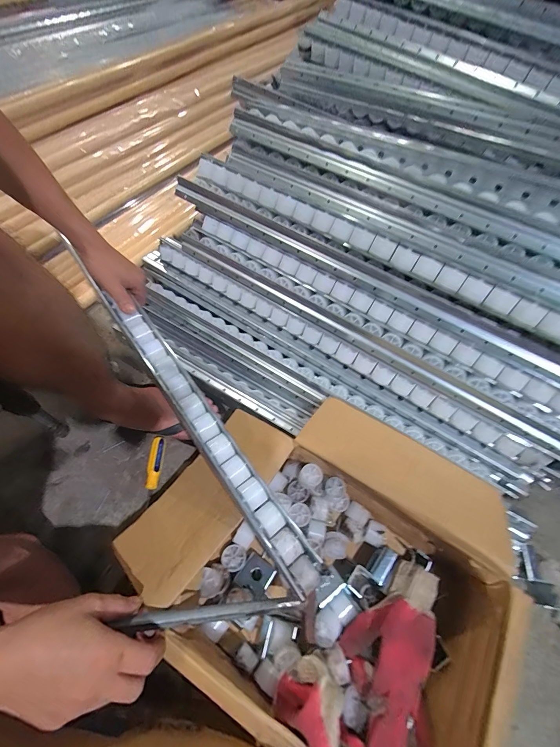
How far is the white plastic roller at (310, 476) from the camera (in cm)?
49.0
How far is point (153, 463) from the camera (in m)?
0.518
